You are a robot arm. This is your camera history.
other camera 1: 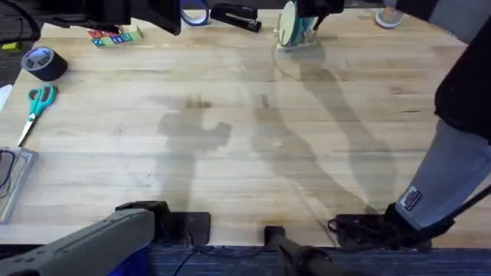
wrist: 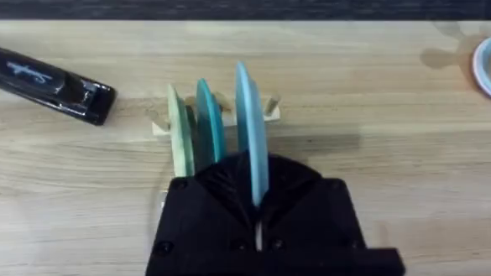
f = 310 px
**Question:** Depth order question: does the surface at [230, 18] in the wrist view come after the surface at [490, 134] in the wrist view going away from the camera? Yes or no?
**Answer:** Yes.

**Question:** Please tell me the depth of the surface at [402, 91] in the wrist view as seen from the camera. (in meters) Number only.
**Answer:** 0.339

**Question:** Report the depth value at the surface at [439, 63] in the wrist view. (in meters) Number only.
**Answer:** 0.348

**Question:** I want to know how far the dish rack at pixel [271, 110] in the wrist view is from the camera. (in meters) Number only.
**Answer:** 0.304

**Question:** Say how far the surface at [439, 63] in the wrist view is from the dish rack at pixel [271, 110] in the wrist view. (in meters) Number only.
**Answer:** 0.211

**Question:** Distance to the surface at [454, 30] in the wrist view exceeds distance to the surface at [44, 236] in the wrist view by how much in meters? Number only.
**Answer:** 0.064

